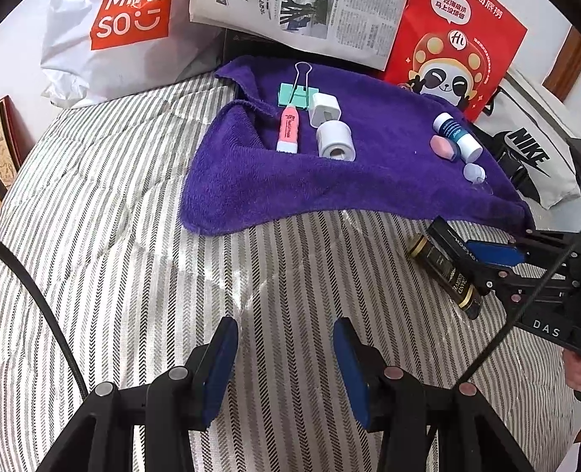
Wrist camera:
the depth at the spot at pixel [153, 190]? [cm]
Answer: 16.6 centimeters.
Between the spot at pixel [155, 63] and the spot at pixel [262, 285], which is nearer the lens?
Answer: The spot at pixel [262, 285].
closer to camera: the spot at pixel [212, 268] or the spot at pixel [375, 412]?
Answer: The spot at pixel [375, 412].
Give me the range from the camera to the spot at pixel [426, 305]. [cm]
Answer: 15.5 centimeters.
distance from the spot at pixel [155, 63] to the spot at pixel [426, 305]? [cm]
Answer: 34.6 centimeters.
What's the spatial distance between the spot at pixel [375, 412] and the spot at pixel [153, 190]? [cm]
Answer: 18.4 centimeters.
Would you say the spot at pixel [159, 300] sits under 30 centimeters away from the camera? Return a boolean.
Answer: True
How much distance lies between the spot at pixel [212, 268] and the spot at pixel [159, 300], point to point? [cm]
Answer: 3.6 centimeters.
